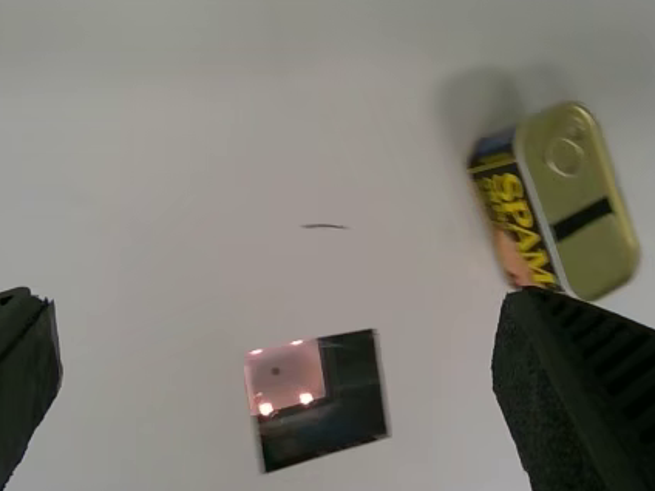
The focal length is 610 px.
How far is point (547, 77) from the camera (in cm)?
36.1
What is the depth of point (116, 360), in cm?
27.2
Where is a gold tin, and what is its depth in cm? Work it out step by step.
Location: (543, 175)
Edges: (492, 230), (616, 187)
Apparent size = √((616 − 492)² + (230 − 187)²) = 131 px
Real size ≈ 6.5 cm
Depth = focal length × real size ÷ apparent size = 610 × 6.5 ÷ 131 = 30.3 cm
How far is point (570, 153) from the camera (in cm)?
29.7
